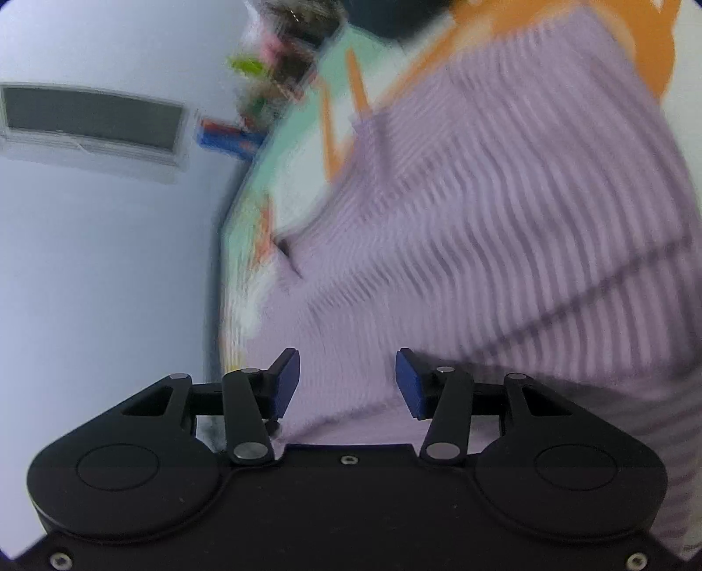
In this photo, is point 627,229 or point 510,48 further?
point 510,48

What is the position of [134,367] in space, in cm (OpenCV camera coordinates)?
(-111.1, 44.8, 136.2)

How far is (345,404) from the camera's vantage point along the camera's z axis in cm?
21.6

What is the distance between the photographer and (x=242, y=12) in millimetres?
843

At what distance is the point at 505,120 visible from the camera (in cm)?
13.4

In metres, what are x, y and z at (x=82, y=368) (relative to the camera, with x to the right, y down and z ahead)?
(-1.354, 0.445, 1.185)

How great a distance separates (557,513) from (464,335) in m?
0.109

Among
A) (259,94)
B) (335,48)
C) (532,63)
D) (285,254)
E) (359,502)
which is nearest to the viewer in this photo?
(359,502)

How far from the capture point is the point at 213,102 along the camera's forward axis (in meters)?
1.222

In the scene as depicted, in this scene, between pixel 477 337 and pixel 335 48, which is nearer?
pixel 477 337

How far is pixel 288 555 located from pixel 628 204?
129mm

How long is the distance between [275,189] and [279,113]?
16.7cm

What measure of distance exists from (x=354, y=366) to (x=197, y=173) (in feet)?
5.840

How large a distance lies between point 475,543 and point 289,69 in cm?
63.6

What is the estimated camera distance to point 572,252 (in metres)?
0.099

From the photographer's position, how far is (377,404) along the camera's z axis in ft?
0.620

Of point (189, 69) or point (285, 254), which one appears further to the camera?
point (189, 69)

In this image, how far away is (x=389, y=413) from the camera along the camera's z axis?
184 millimetres

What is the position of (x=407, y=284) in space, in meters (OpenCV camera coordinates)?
(0.031, 0.002, 0.181)

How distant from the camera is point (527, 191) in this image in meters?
0.117

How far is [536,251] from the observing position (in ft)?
0.372

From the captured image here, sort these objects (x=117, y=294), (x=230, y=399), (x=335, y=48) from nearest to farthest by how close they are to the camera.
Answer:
(x=230, y=399)
(x=335, y=48)
(x=117, y=294)

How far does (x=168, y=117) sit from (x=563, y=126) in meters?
1.789
